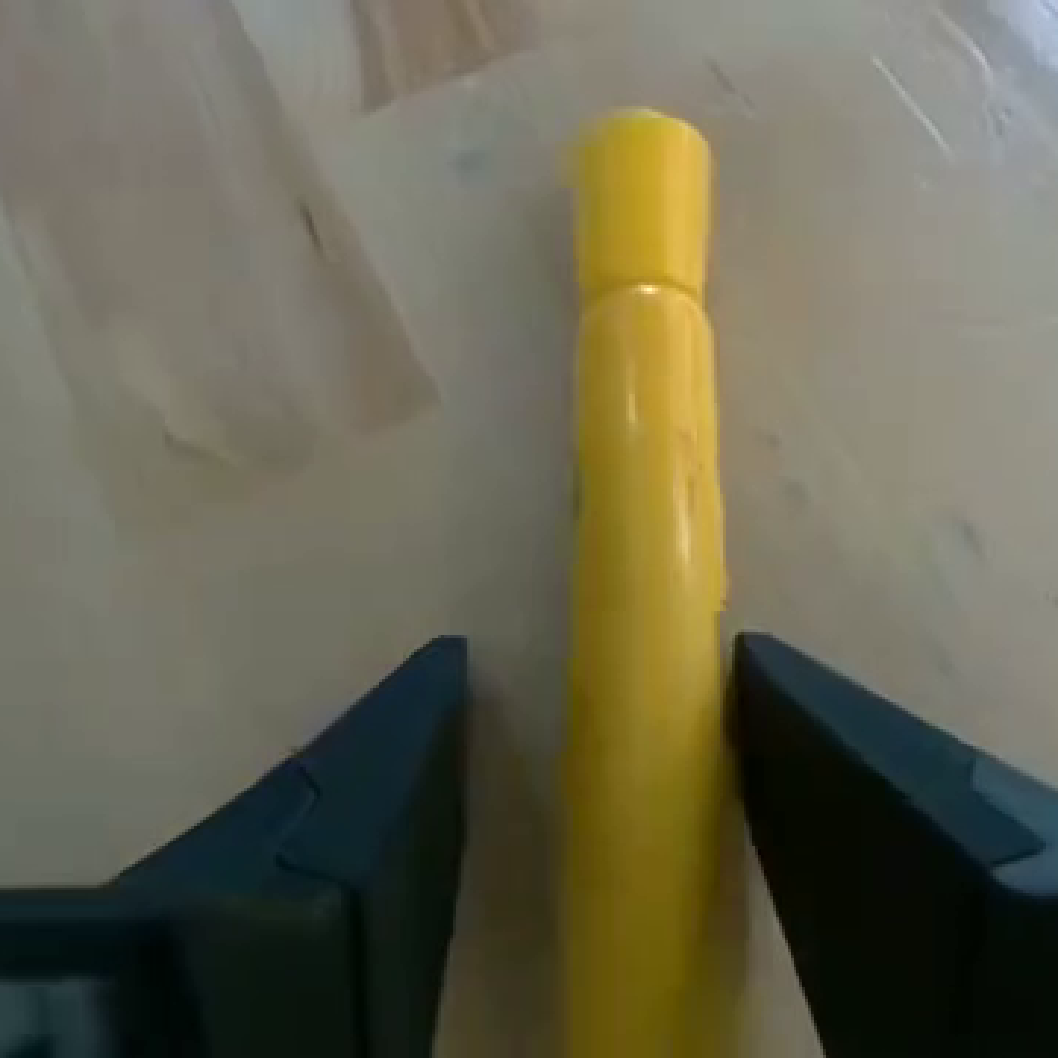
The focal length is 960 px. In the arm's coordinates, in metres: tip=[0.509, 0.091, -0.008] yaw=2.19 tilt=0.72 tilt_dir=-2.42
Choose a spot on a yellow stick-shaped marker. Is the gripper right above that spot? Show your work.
Yellow stick-shaped marker: at (642, 504)
Going straight down, the gripper lands at: (618, 684)
Offset right in the image ≈ 0.002 m
Offset up in the image ≈ 0.015 m
Image right, in the arm's axes = (cos(yaw), sin(yaw)) = (cos(2.19), sin(2.19)) = (-0.580, 0.814)
Image up, in the arm's axes = (-sin(yaw), cos(yaw)) = (-0.814, -0.580)
Move = offset right × image right + offset up × image up = 0.002 × (-0.580, 0.814) + 0.015 × (-0.814, -0.580) = (-0.013, -0.007) m
Target = tip + move = (0.509, 0.091) + (-0.013, -0.007) = (0.496, 0.084) m
Distance to move = √((-0.013)² + (-0.007)²) = 0.015 m
Lined up (within 0.02 m)? 0.015 < 0.02, so yes
